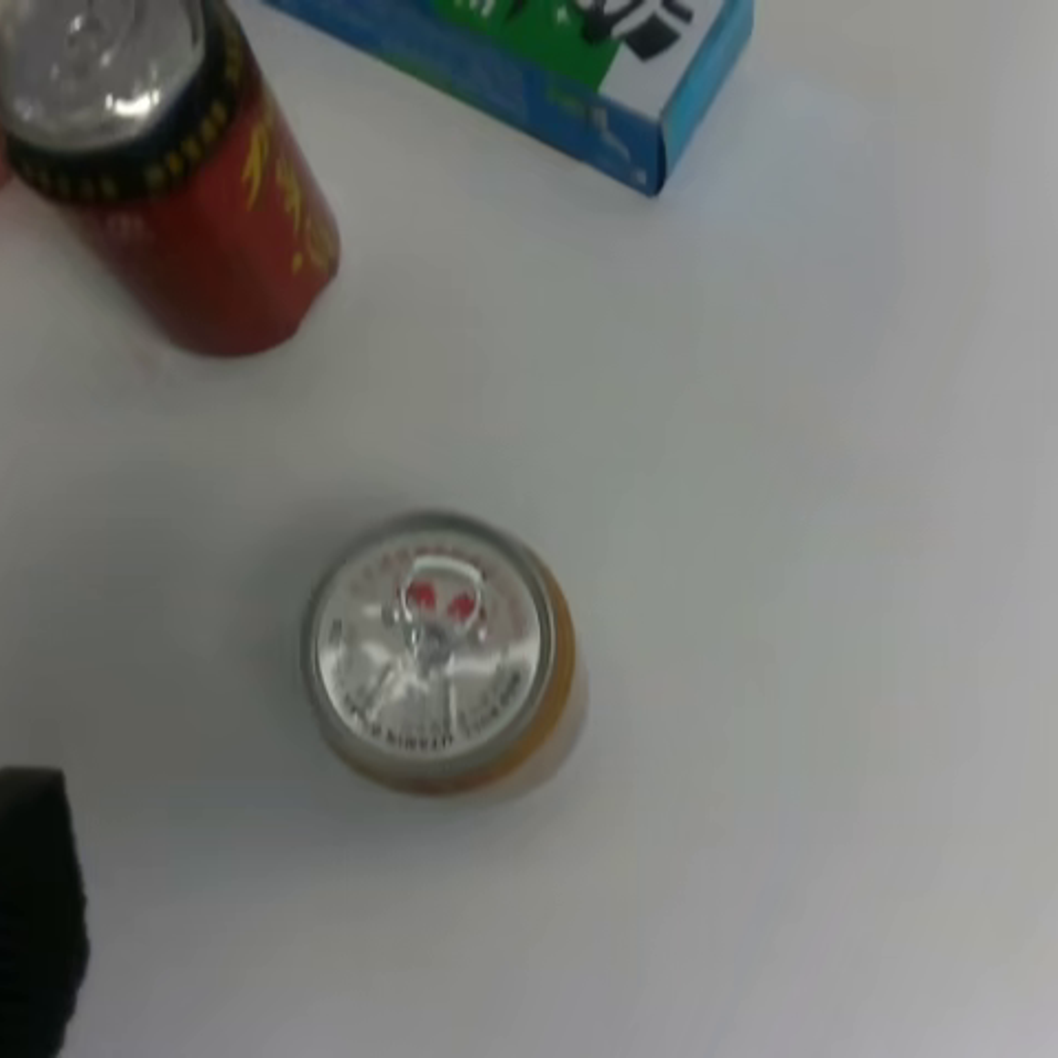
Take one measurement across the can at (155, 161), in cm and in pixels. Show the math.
Real size ≈ 6.0 cm
Endpoints: (61, 208), (274, 103)
Size in pixels = sqrt((274 - 61)^2 + (208 - 103)^2) = 237 px
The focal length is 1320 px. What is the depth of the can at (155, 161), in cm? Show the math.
Distance from the camera = focal length * real size / size in pixels = 1320 * 6.0 / 237 = 33.4 cm
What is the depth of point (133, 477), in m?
0.407
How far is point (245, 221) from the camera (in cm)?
35.1
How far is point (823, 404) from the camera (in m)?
0.401
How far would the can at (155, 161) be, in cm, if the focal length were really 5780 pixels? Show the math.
Distance from the camera = focal length * real size / size in pixels = 5780 * 6.0 / 237 = 146.3 cm
